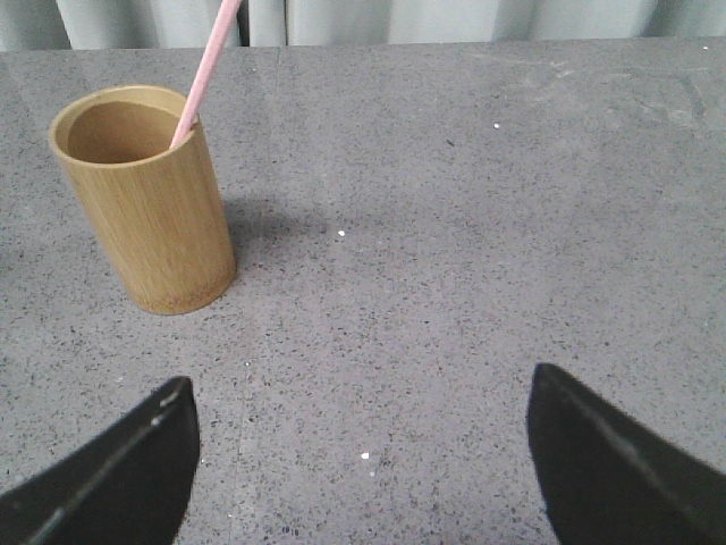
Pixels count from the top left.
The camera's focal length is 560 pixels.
**From the camera's perspective, should a hand pushing the bamboo cylinder at column 150, row 199 sideways away from the gripper start on its right or left side?**
right

**If we cropped this photo down to only its left half, would the bamboo cylinder at column 150, row 199 still be in it?**
yes

